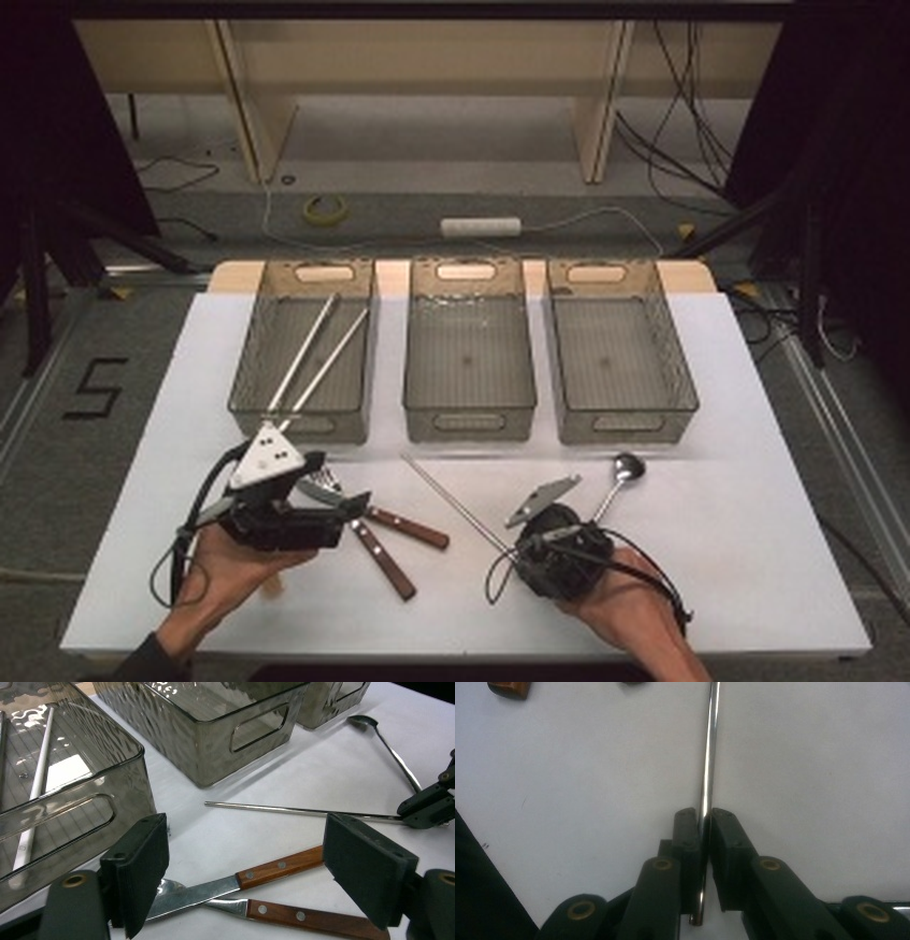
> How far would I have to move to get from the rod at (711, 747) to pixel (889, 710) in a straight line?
0.094 meters
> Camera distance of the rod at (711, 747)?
0.119 meters
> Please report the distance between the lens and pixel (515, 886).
0.111 meters
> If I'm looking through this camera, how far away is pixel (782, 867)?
0.068 meters
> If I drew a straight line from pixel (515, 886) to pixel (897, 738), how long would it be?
0.203 meters
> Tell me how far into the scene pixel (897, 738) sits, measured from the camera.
0.118 meters
